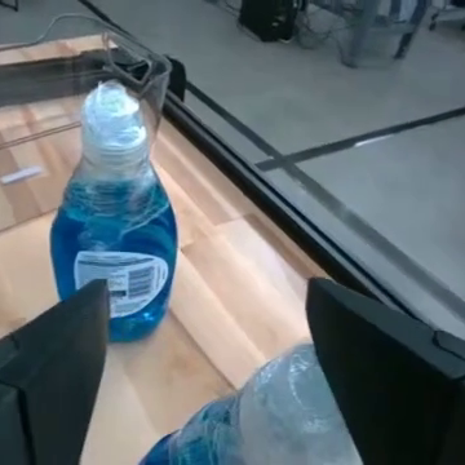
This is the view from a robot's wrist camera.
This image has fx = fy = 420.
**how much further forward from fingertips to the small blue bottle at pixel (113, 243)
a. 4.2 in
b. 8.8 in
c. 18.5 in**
a

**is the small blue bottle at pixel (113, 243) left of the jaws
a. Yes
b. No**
a

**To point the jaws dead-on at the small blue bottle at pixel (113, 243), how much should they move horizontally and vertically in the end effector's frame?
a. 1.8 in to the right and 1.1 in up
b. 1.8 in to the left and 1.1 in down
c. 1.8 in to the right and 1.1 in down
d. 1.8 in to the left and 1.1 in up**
b

